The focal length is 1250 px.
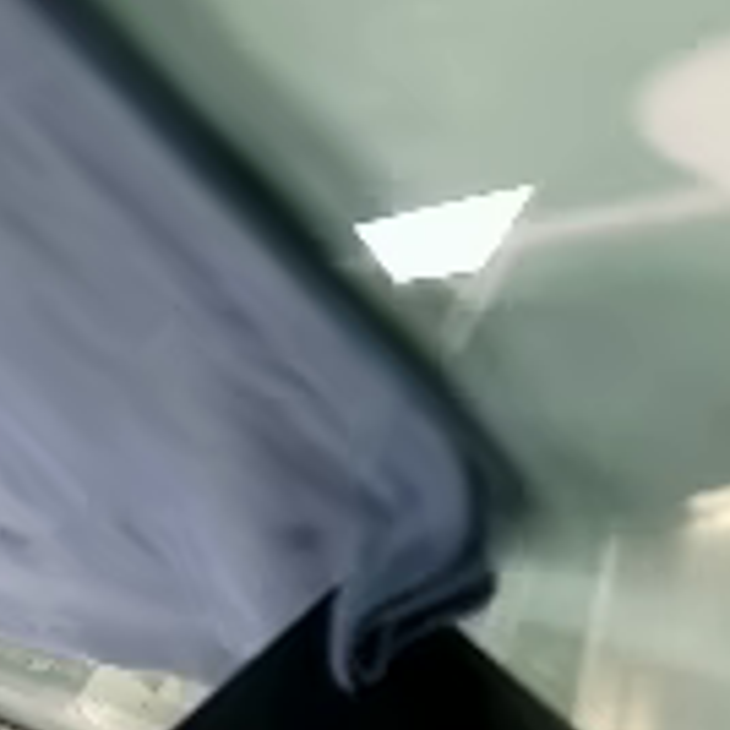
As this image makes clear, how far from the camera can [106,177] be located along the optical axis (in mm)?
150

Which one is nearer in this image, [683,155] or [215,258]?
[683,155]

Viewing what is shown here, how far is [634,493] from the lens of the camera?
0.15m

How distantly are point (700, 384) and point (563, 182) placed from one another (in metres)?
0.03

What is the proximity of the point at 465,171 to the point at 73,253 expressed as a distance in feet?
0.22

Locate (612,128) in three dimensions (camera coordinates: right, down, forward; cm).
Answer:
(2.2, -2.1, 11.0)

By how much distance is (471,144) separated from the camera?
121 millimetres

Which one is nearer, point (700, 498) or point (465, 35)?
point (465, 35)

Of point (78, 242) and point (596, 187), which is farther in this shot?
point (78, 242)

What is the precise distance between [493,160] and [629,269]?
17 mm

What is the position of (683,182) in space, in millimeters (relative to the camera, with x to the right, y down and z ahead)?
(28, -16, 111)

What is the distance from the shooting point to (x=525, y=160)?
0.389 ft

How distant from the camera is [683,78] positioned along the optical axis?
102 millimetres

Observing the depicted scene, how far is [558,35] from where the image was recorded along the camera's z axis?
0.10 metres

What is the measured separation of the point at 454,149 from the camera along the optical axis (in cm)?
12.2

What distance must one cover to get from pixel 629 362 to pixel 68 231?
0.08m

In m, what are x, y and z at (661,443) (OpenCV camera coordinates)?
(0.034, 0.009, 0.143)

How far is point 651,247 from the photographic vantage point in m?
0.12

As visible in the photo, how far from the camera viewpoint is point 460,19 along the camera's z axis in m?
0.11

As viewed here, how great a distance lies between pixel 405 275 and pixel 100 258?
0.153ft
